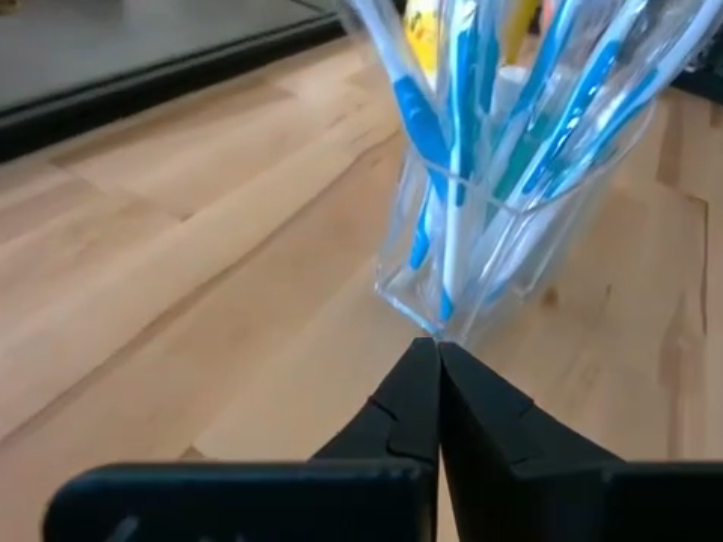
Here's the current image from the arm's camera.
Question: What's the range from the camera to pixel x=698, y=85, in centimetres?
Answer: Approx. 57.5 centimetres.

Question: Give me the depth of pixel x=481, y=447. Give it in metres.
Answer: Approx. 0.068 metres.

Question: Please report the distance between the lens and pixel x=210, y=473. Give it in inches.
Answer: Approx. 1.4 inches.

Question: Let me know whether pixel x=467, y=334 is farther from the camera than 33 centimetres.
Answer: No.

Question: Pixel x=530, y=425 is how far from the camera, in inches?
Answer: Approx. 2.6 inches.

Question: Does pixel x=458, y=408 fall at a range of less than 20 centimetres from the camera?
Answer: Yes.

